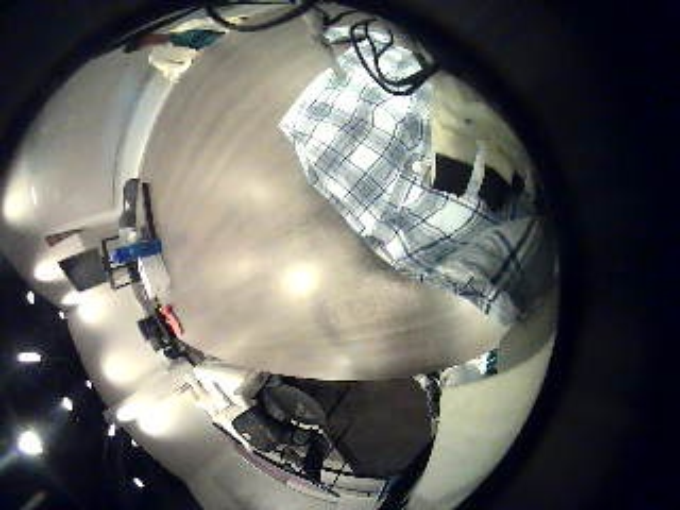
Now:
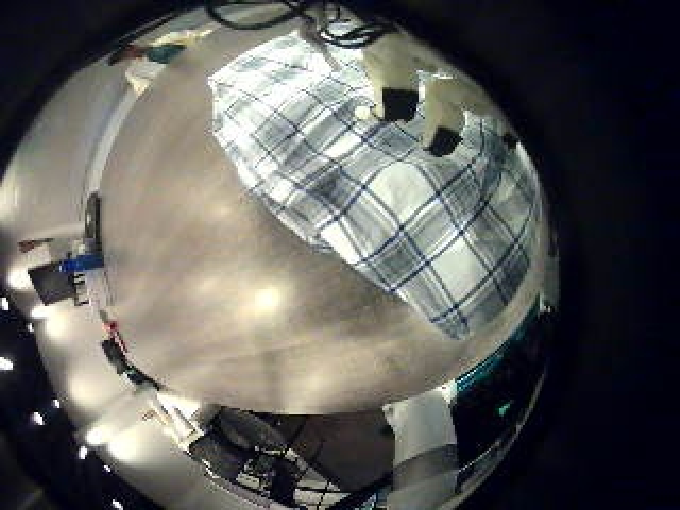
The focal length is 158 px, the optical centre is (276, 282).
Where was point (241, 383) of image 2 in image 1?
[361, 357]
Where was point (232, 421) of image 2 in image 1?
[276, 396]
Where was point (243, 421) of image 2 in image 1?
[288, 396]
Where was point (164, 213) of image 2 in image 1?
[302, 212]
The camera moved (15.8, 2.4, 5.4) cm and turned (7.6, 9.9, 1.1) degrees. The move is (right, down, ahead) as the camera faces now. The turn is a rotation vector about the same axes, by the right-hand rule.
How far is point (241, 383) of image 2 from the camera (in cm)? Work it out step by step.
In image 1: (361, 357)
Lens distortion: too large to triangulate
Depth by eye ≈ 19.4 cm
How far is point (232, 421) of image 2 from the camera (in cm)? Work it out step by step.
In image 1: (276, 396)
Lens distortion: too large to triangulate
Depth by eye ≈ 90.0 cm
